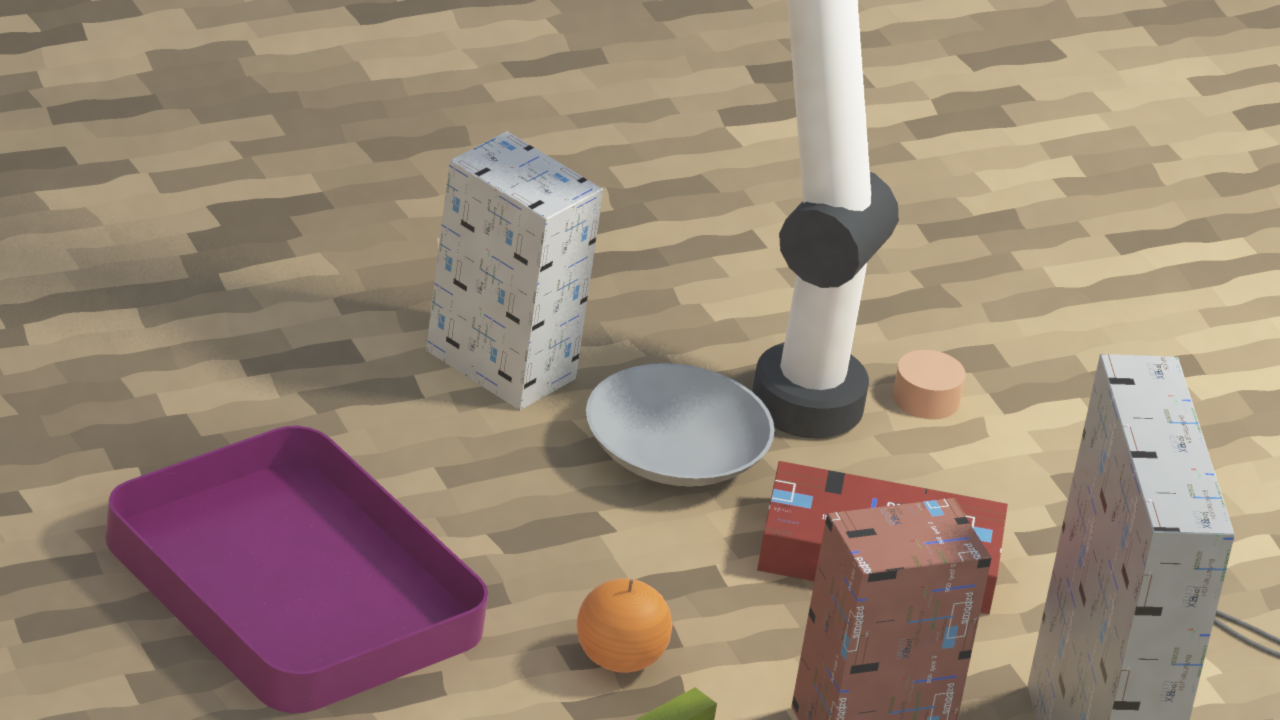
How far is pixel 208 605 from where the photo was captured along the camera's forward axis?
140.03 inches

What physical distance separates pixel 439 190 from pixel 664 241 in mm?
183

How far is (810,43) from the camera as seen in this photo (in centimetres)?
369.5

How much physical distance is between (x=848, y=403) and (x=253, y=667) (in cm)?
55.6

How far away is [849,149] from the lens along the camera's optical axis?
3.738 meters

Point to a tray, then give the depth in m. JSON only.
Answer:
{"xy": [296, 568], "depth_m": 3.653}

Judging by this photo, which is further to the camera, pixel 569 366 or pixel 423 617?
pixel 569 366

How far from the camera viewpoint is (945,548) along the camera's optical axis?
11.433ft

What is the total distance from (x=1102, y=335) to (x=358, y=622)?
2.352 feet

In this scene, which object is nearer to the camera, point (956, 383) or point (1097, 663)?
point (1097, 663)

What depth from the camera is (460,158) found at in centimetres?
378.9

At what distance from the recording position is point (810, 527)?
3.713 m

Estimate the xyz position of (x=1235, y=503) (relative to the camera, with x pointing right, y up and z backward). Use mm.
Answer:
(445, -107, -3860)

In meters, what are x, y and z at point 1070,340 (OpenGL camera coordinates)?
(0.334, 0.015, -4.005)

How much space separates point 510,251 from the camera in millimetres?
3780

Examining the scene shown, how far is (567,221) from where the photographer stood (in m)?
3.764

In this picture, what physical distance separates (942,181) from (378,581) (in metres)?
0.732

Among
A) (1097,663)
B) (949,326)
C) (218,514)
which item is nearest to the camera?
(1097,663)

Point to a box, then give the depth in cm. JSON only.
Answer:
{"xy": [513, 269], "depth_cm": 378.5}
